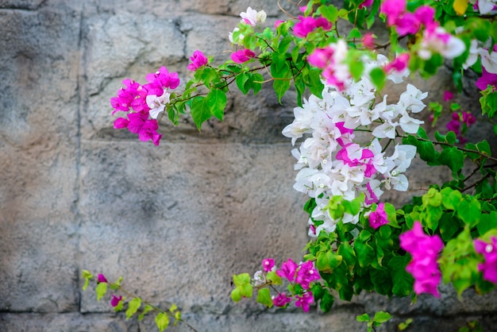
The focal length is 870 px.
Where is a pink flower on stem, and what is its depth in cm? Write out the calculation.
Location: (422, 259)
Edge pixels: (415, 221), (433, 295)
Size in the image = √((433 − 415)² + (295 − 221)²) = 76 px
True size ≈ 10.3 cm
Depth = focal length × true size ÷ size in the image = 870 × 10.3 ÷ 76 = 117.9 cm
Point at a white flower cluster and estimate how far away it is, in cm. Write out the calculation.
Location: (346, 151)
Edge pixels: (310, 233), (403, 71)
Size in the image = √((403 − 310)² + (233 − 71)²) = 187 px
True size ≈ 31.8 cm
Depth = focal length × true size ÷ size in the image = 870 × 31.8 ÷ 187 = 147.9 cm
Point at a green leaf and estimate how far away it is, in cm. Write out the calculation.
Location: (401, 276)
Edge pixels: (398, 256), (403, 295)
Size in the image = √((403 − 398)² + (295 − 256)²) = 39 px
True size ≈ 6.9 cm
Depth = focal length × true size ÷ size in the image = 870 × 6.9 ÷ 39 = 153.9 cm
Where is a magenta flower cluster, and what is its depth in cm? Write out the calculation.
Location: (144, 103)
Edge pixels: (128, 129), (165, 67)
Size in the image = √((165 − 128)² + (129 − 67)²) = 72 px
True size ≈ 12.5 cm
Depth = focal length × true size ÷ size in the image = 870 × 12.5 ÷ 72 = 151.0 cm
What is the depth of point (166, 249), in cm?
184.4
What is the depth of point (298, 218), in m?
1.882
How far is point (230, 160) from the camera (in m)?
1.864
